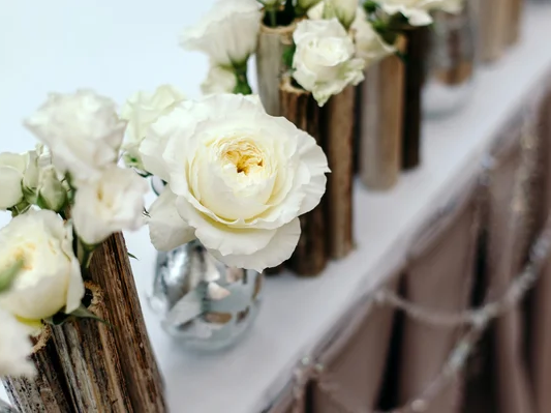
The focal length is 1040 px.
- Can you tell how far the rose petal at (167, 224) is from the camera?
- The z-distance from the camera to the rose petal at (167, 224) is 56.7 centimetres.
- What's the camera's distance to the wooden log vase at (340, 179)?
- The distance from the camera to the wooden log vase at (340, 179) comes out to 72.8 centimetres.
- Tell which is farther away: the rustic bark tube at (315, 217) or the yellow rose center at (242, 155).
- Given the rustic bark tube at (315, 217) and the yellow rose center at (242, 155), the farther one from the lens is the rustic bark tube.
- Less than 190 centimetres between the lens and point (333, 353)? (Y/N)
- Y
- What's the distance from my viewpoint to the clear glass vase at (204, 298)?
- Measured from the camera, the clear glass vase at (204, 298) is 64.9 centimetres away.
- Depth order question: does point (274, 213) come after point (495, 92) going away from the camera? (Y/N)
- N
- Based on this photo, what's the distance between the rustic bark tube at (315, 217) and the clear glass vase at (204, 298)?
- The distance from the rustic bark tube at (315, 217) to the clear glass vase at (204, 298) is 11.6 centimetres.
